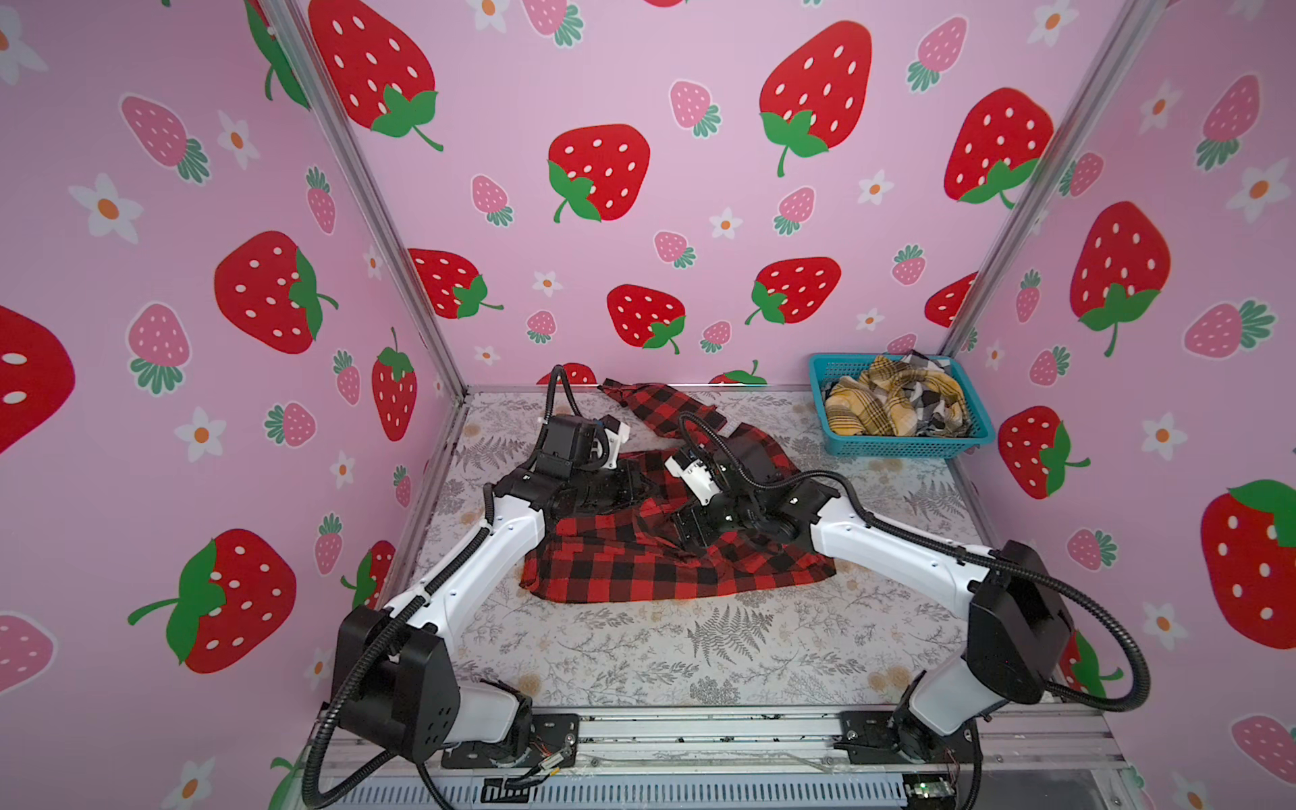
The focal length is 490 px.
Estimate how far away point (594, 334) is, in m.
1.158
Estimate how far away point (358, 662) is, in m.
0.385
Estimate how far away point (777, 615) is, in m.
0.882
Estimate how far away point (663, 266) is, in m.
1.016
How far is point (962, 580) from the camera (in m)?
0.465
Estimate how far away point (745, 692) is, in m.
0.803
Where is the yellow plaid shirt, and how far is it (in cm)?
(890, 399), 107.7 cm
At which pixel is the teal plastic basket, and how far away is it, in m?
(910, 404), 1.069 m
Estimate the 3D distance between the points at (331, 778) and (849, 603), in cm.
86.9
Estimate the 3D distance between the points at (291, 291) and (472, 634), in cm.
61.4
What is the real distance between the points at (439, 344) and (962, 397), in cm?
117.1
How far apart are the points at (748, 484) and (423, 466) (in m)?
0.828
